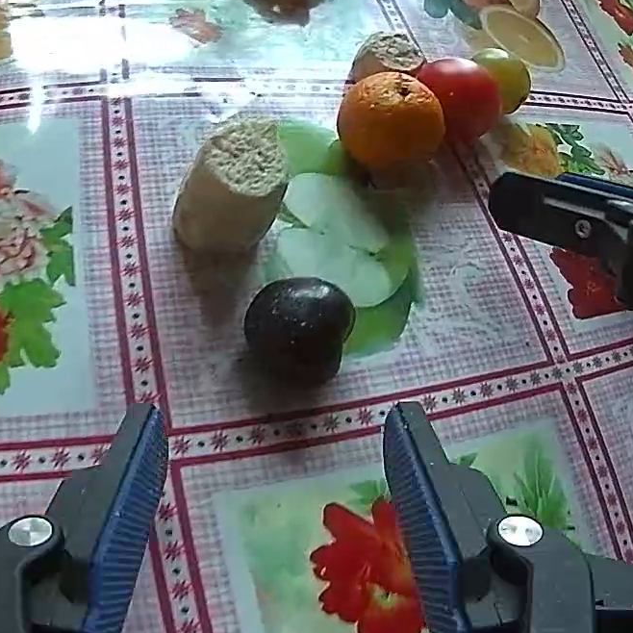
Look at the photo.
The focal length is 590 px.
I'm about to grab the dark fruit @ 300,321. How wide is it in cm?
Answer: 2.4 cm.
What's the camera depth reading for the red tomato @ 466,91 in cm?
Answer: 19.4 cm.
